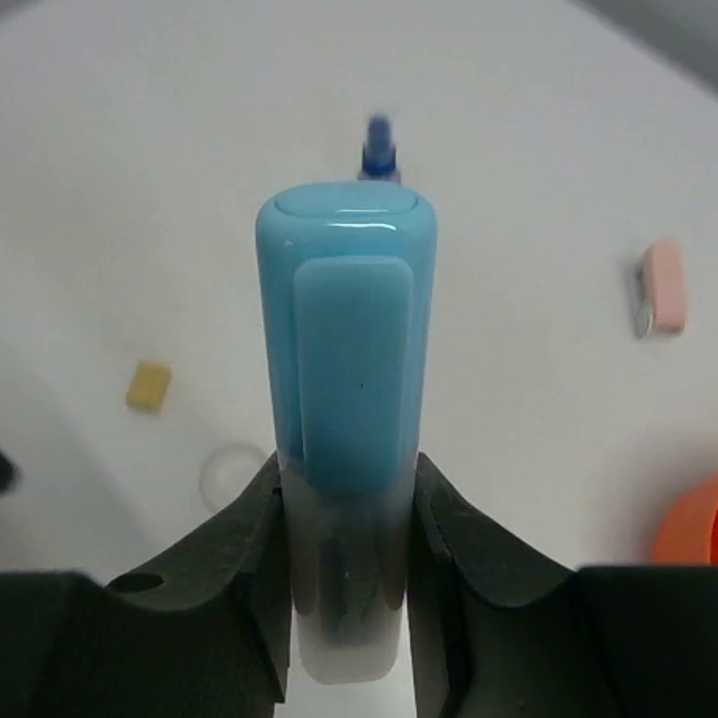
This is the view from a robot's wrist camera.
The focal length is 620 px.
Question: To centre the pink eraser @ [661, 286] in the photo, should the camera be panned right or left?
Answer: right

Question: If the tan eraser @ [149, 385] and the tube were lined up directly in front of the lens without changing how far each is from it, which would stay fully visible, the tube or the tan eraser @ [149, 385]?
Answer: the tube

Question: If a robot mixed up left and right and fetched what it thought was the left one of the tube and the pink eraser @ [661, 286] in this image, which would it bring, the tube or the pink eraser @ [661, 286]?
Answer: the pink eraser

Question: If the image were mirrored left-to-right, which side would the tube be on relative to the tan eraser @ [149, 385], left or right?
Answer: left

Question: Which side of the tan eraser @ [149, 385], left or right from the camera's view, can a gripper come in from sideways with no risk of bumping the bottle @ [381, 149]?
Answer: left

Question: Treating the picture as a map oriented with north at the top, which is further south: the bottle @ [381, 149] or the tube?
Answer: the tube

